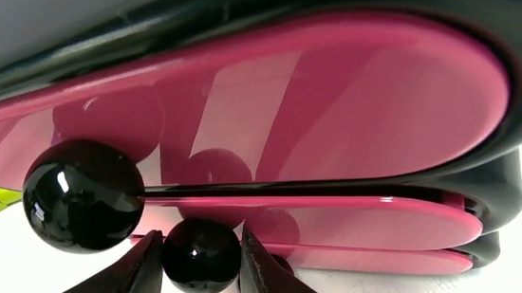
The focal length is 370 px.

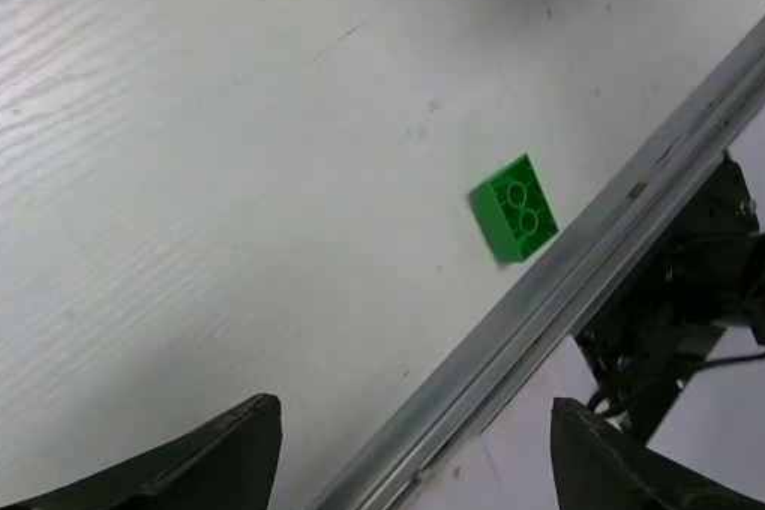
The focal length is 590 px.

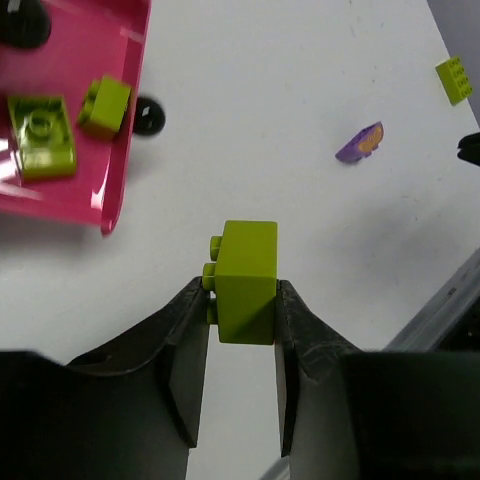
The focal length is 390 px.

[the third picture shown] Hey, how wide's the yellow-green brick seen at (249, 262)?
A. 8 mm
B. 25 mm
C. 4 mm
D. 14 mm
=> B
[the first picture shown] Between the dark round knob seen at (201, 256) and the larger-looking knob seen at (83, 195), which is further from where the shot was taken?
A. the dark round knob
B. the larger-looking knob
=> A
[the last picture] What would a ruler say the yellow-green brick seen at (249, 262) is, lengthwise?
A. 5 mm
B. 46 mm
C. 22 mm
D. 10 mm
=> B
